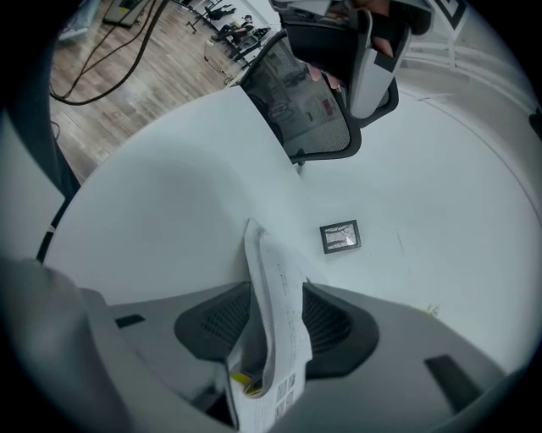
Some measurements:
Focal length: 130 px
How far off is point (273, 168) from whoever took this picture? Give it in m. 0.257 m.
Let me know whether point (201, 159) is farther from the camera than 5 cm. Yes.
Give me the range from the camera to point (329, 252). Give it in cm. 48.6 cm.
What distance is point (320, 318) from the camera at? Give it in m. 0.075 m.
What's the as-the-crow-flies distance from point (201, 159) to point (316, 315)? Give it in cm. 16.9 cm.
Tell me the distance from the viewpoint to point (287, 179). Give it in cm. 31.2 cm.
